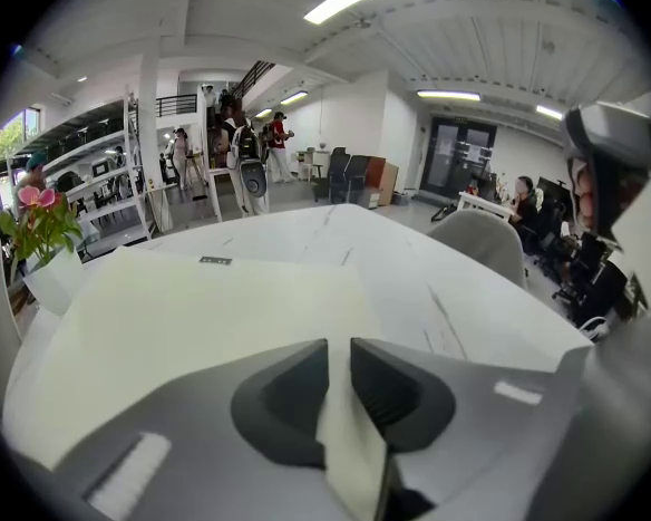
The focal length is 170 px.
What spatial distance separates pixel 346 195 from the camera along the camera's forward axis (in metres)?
2.98

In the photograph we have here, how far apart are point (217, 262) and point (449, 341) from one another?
26.2 centimetres

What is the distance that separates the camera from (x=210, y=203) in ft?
7.88

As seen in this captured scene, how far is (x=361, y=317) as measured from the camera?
14.0 cm

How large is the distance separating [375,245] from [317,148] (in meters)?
4.64

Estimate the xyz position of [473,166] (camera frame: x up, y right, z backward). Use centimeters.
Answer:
(259.1, 403.0, -325.6)

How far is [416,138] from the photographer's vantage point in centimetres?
341.3

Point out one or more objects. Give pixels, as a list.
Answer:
- yellow folder cover (348,444)

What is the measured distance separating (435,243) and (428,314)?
0.604ft

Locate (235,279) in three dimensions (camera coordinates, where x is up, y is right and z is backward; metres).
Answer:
(-0.021, -0.097, -0.169)

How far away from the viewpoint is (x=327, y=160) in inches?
136.71

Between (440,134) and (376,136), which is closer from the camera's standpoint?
(376,136)

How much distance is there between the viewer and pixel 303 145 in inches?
163.89

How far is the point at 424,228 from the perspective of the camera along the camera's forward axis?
2647 millimetres

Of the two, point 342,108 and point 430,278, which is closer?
point 430,278

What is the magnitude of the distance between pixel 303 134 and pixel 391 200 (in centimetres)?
308.5

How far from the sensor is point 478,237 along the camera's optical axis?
424 mm

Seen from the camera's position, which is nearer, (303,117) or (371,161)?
(371,161)
